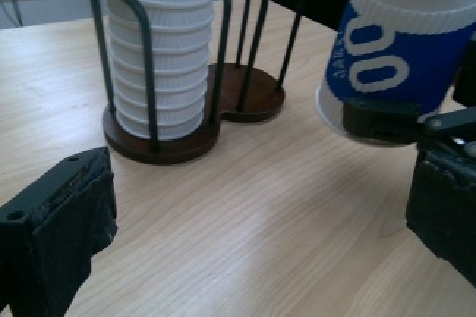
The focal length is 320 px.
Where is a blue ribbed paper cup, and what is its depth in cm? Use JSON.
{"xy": [406, 28], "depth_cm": 14.6}
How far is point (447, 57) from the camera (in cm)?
15.4
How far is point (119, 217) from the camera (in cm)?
22.3
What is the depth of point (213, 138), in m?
0.284
